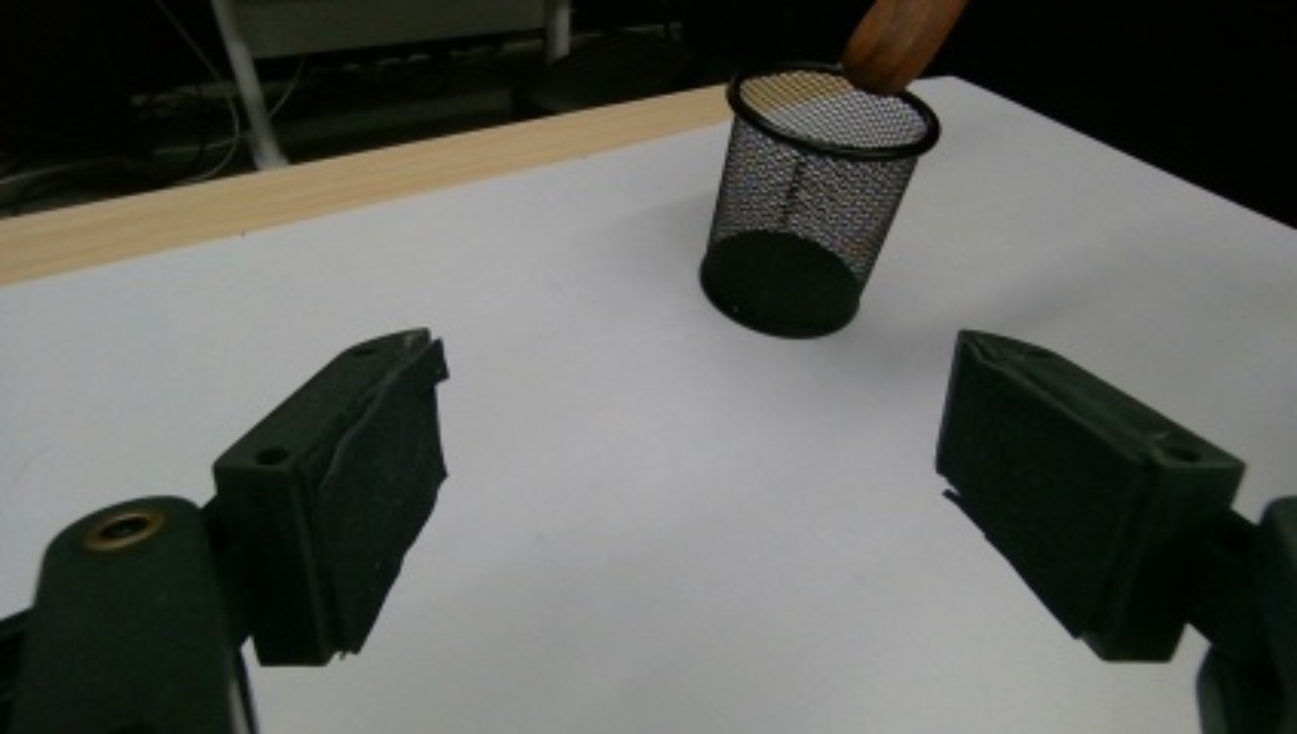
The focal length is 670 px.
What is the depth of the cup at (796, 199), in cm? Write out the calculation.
Physical size ≈ 7.6 cm
Endpoints: (719, 188), (895, 214)
Size in the image = sqrt((895 - 719)^2 + (214 - 188)^2) = 178 px
Distance from the camera = focal length * physical size / size in the image = 670 * 7.6 / 178 = 28.6 cm
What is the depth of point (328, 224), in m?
0.346
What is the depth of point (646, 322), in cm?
31.7
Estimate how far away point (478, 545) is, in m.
0.225
